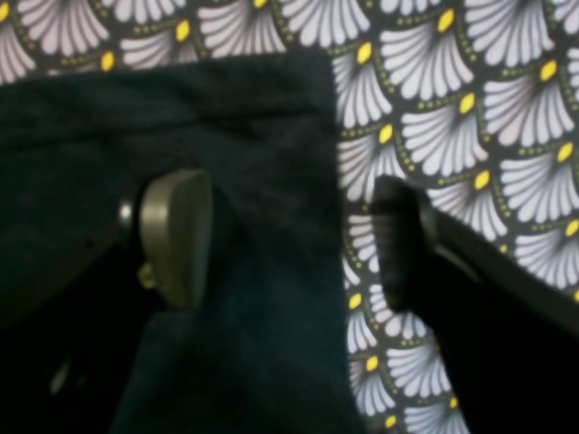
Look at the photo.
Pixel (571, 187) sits 11.4 cm from the camera.
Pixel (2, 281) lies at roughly 10.6 cm from the camera.
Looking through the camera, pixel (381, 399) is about 13.3 cm away.
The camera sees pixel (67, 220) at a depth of 10.4 cm.
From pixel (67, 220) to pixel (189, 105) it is 5.3 cm.
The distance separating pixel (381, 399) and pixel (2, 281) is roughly 14.2 cm.
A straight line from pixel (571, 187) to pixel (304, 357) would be 11.3 cm long.
